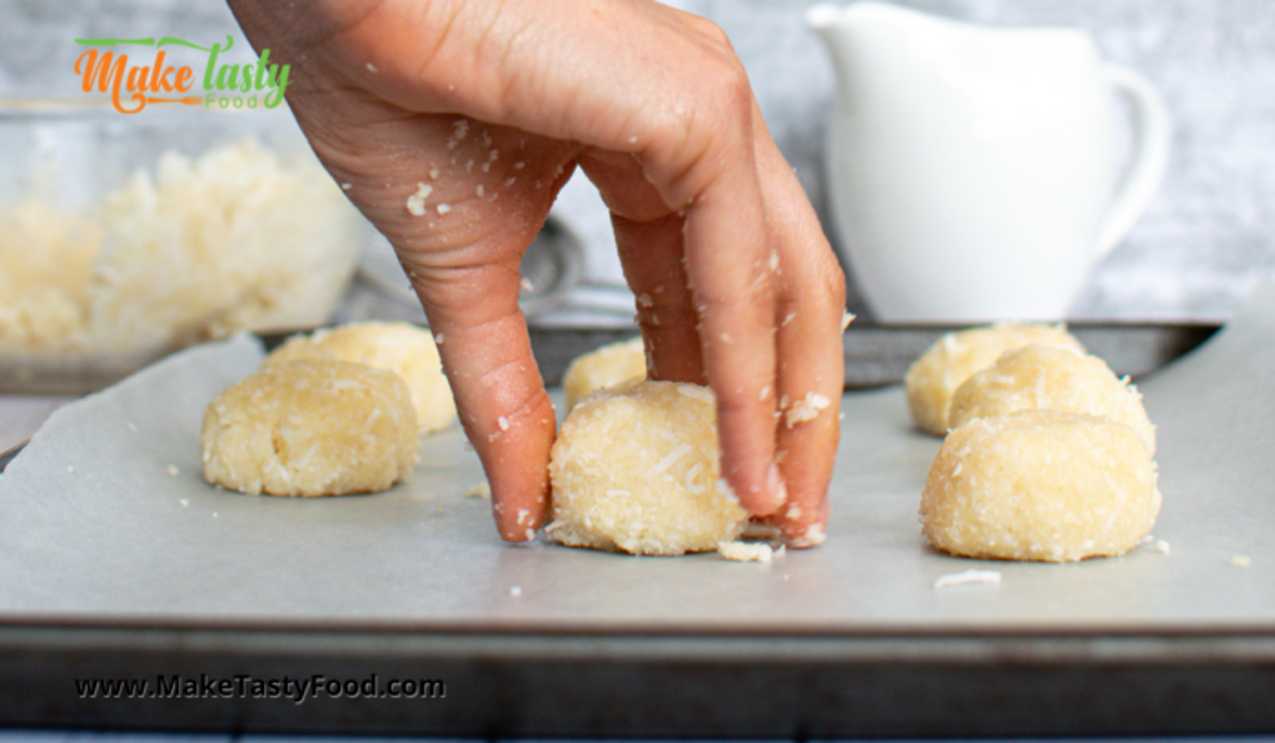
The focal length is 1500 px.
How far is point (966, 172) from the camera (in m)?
0.46
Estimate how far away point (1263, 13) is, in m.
0.51
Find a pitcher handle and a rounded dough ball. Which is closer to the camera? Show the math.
Pitcher handle: at (1141, 159), depth ≈ 48.6 cm
Rounded dough ball: at (1040, 488), depth ≈ 27.2 cm
Compare the depths: 27.2 < 48.6
Closer: rounded dough ball
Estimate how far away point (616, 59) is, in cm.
24.1
